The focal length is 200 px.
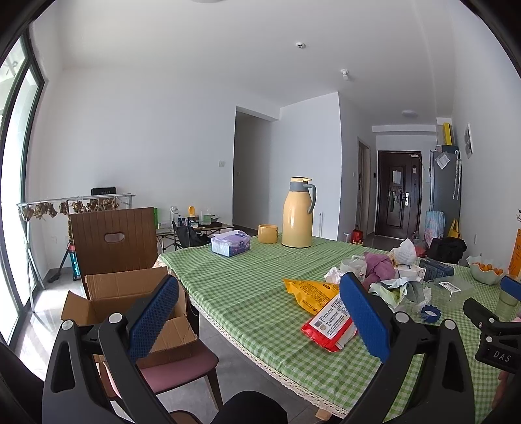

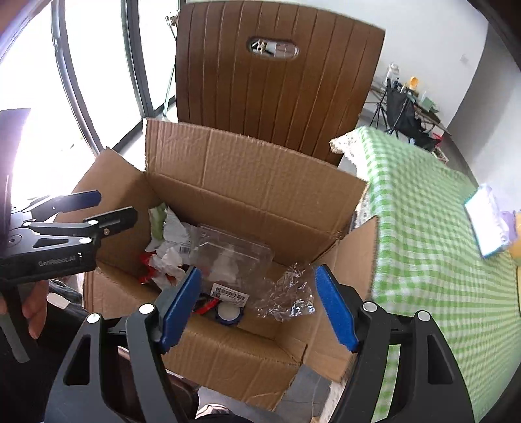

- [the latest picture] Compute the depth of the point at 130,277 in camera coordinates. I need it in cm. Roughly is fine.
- 28 centimetres
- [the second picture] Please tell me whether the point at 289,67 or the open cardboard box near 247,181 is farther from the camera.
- the point at 289,67
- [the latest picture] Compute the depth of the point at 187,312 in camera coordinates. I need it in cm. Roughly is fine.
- 8 centimetres
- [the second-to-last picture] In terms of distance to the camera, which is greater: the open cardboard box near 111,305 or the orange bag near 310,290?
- the open cardboard box
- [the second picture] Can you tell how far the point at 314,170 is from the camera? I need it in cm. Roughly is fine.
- 20 centimetres
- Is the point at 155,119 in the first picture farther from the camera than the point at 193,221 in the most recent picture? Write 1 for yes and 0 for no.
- 1
